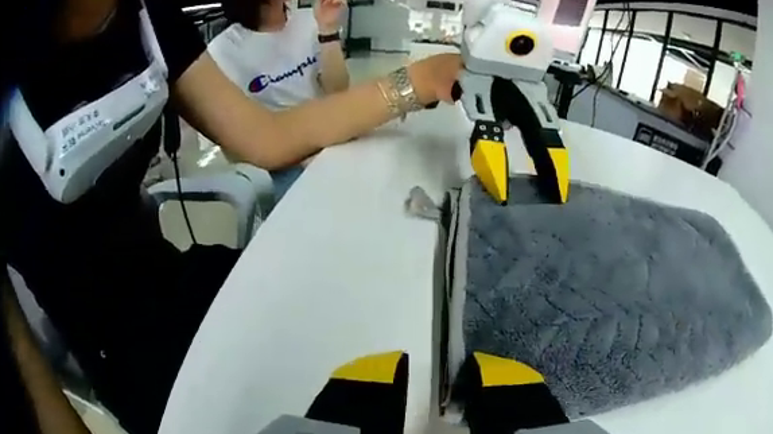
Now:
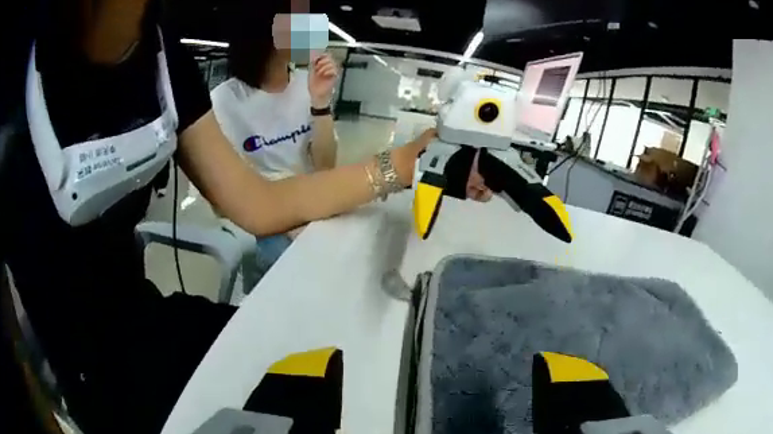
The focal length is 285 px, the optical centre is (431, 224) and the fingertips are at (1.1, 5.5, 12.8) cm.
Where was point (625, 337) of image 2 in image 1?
[670, 269]
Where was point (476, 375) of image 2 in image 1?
[516, 310]
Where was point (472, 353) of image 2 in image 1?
[511, 283]
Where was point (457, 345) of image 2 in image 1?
[494, 273]
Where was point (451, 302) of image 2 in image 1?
[486, 221]
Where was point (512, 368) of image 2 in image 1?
[559, 299]
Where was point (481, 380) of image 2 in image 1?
[522, 316]
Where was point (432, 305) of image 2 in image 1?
[464, 227]
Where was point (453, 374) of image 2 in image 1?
[488, 313]
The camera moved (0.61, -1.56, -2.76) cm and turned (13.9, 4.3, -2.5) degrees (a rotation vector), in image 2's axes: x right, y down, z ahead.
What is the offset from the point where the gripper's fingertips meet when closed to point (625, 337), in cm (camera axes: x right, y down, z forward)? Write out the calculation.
In image 1: (670, 269)
Lens distortion: too large to triangulate
Estimated depth ≈ 19.6 cm
Right of the camera ≈ 17.4 cm
Down from the camera ≈ 10.1 cm
From the fingertips = (right, down, depth) - fingertips = (17.4, 10.1, 19.6) - (1.1, 5.5, 12.8) = (16.3, 4.6, 6.8) cm
If I closed now, would that point be between the fingertips? no
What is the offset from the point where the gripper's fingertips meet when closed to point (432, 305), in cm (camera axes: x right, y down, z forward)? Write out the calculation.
In image 1: (464, 227)
Lens distortion: small
With the camera's turn undone = (464, 227) rotated by (-13.9, -4.3, 2.5) degrees = (441, 299)
Parallax in x = 441 - 432 = 9 px, too small to triangulate
Estimated depth ≈ 21.1 cm
Right of the camera ≈ 0.1 cm
Down from the camera ≈ 6.2 cm
From the fingertips = (right, down, depth) - fingertips = (0.1, 6.2, 21.1) - (1.1, 5.5, 12.8) = (-1.0, 0.7, 8.3) cm
If I closed now, would that point be between the fingertips? no
